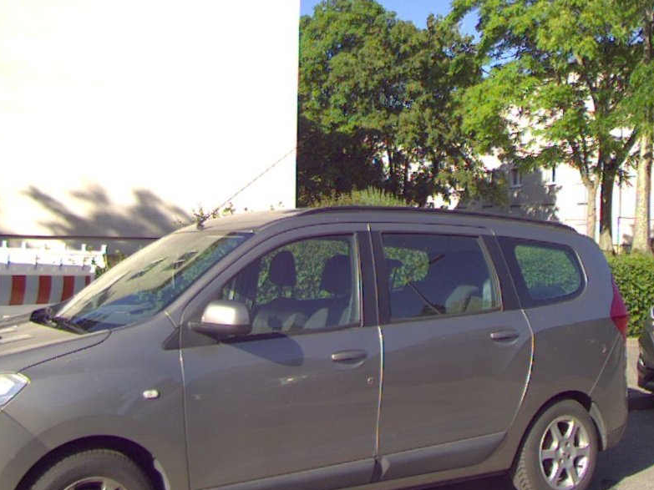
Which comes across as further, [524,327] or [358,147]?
[358,147]

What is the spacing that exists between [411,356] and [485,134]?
3002 centimetres

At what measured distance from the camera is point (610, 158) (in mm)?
33560

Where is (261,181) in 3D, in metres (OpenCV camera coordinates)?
(-1.93, -1.80, 23.91)

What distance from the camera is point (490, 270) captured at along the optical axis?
15.7ft

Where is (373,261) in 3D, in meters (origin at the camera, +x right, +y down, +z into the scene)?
(0.23, 0.08, 4.24)

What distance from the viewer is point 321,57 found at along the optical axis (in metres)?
50.4

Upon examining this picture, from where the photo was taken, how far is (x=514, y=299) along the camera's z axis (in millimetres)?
4900

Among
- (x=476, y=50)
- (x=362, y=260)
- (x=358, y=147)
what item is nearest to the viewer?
(x=362, y=260)

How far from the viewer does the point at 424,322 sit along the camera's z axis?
4397 millimetres

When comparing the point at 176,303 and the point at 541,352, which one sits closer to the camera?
the point at 176,303

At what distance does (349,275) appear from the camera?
427cm

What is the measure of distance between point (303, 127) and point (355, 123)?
13.4 feet

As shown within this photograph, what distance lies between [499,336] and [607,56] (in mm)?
31318

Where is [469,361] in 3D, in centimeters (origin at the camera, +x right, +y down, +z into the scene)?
(77, 61, 457)

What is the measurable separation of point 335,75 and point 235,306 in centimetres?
4453

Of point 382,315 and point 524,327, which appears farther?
point 524,327

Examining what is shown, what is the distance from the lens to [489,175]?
57.4m

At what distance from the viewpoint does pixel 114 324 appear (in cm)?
351

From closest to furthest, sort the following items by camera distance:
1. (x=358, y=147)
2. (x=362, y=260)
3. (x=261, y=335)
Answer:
(x=261, y=335), (x=362, y=260), (x=358, y=147)

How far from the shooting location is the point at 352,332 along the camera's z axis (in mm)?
4139

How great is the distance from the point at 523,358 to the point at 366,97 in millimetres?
44783

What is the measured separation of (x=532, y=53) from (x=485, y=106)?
5.04 meters
